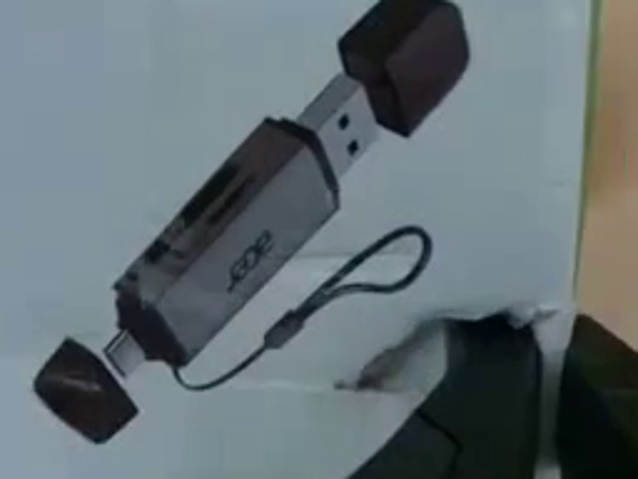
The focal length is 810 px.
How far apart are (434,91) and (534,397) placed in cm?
3.5

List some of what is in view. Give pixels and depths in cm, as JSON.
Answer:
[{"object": "white printed packet", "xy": [218, 76], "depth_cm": 9.3}]

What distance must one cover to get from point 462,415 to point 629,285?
138 mm

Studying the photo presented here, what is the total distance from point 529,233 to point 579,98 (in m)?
0.017

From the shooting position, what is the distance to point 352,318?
0.100 m

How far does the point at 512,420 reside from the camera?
0.235ft

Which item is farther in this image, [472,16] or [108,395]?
[108,395]

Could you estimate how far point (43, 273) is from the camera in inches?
4.17

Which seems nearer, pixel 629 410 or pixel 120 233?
pixel 629 410

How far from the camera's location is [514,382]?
0.080 m

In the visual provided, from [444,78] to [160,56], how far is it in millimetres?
31

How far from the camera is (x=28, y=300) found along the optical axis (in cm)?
10.8

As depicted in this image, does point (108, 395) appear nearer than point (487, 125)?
No

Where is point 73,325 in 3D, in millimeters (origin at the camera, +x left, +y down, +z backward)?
(30, 11, -108)

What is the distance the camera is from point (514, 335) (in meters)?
0.094

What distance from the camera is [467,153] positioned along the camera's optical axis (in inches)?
3.56

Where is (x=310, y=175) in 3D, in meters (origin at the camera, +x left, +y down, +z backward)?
(0.001, -0.007, -0.094)

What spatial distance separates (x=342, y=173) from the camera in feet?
0.308
